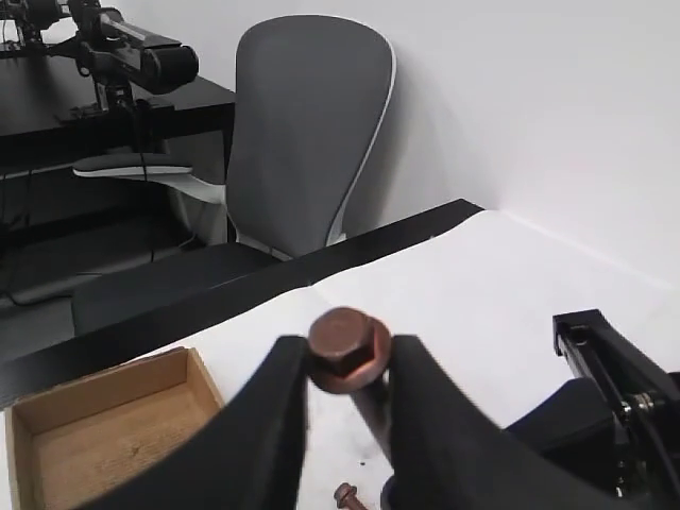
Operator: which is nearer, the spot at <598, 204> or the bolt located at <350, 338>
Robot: bolt located at <350, 338>
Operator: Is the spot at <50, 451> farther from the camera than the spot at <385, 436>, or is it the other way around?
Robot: spot at <50, 451>
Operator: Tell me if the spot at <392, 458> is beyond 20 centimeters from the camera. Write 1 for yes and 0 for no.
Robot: 0
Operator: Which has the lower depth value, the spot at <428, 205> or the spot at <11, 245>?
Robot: spot at <428, 205>
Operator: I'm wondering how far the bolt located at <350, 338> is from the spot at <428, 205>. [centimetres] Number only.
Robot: 91.8
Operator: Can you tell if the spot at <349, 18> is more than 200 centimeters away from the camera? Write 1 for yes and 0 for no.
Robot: 0
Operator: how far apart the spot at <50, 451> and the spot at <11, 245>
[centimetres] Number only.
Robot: 193.4
